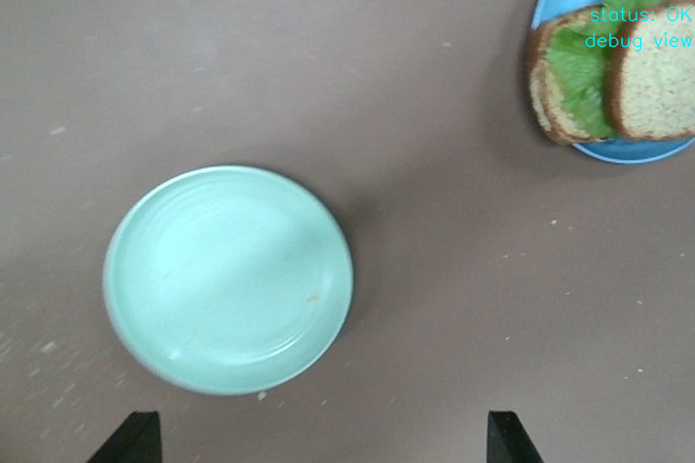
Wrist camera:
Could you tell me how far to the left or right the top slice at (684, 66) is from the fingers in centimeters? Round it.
right 26

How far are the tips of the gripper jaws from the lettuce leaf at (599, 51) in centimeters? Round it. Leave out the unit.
37

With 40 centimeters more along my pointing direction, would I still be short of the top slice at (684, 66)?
no

